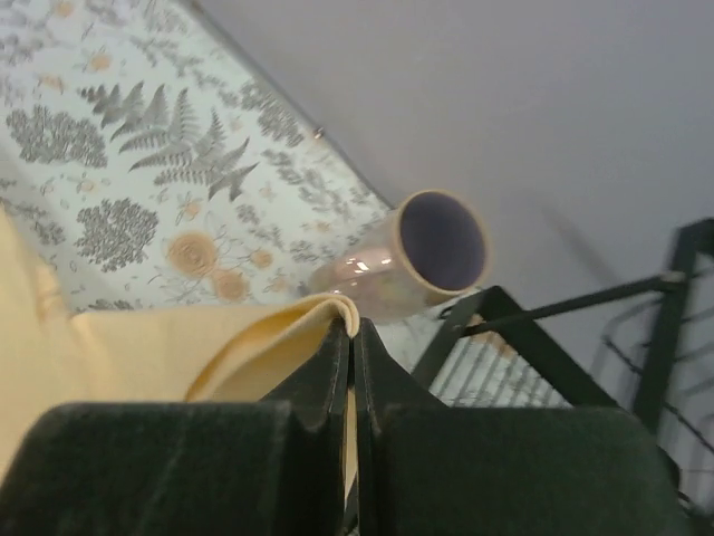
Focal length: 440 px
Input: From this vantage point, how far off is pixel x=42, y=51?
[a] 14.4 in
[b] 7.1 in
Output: a
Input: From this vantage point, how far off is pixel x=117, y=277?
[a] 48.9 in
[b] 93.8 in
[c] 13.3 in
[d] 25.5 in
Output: c
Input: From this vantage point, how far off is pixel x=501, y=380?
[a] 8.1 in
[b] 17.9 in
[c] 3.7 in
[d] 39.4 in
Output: b
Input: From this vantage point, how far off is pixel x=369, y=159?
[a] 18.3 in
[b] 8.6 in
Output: a
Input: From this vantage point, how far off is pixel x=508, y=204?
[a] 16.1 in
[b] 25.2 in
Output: a
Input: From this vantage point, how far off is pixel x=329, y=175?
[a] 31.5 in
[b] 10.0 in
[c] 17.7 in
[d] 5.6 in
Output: c
